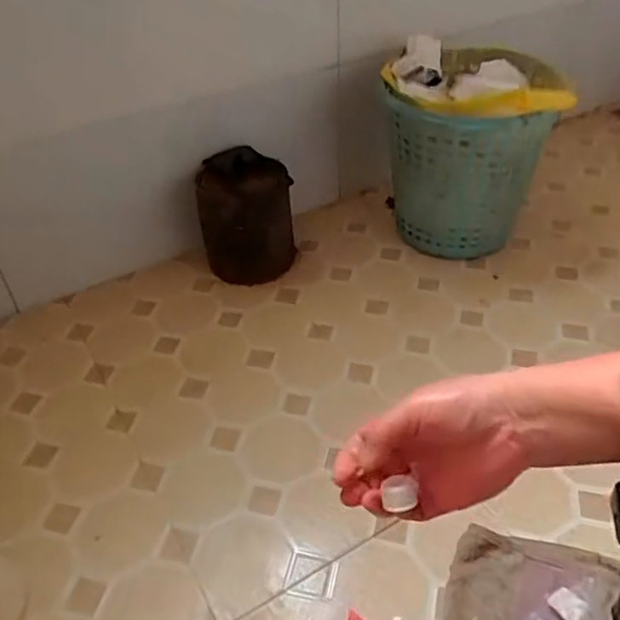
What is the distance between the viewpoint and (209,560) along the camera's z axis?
62.1 centimetres

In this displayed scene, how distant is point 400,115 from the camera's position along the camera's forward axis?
2.740 ft

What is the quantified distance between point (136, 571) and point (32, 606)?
0.097m

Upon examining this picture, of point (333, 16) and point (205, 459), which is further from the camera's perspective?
point (333, 16)

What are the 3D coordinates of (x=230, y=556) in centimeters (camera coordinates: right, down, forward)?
(-8.1, 25.2, 62.3)

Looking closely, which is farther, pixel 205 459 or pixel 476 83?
pixel 476 83

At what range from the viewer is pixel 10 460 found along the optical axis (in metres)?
0.718

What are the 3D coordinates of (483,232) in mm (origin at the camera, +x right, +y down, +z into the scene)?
(265, -118, 933)

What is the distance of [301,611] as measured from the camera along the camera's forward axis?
1.904 ft

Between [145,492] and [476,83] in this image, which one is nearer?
[145,492]

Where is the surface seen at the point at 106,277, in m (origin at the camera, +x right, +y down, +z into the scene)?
(-0.331, -0.053, 0.989)

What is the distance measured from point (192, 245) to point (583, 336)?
0.637m

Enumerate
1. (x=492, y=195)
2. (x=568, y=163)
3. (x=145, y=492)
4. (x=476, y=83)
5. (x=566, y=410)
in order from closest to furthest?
(x=566, y=410) → (x=145, y=492) → (x=476, y=83) → (x=492, y=195) → (x=568, y=163)

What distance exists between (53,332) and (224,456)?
0.343 meters

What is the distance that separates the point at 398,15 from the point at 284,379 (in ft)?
3.700

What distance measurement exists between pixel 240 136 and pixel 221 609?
71.7 centimetres

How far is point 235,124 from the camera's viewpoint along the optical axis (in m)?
0.994

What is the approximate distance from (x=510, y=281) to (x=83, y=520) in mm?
666

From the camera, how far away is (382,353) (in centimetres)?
82.6

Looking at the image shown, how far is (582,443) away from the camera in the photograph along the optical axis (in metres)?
0.347

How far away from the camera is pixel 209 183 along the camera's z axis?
0.882 meters

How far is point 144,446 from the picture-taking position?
2.403 feet

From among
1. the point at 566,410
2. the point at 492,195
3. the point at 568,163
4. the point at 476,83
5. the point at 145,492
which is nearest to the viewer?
the point at 566,410
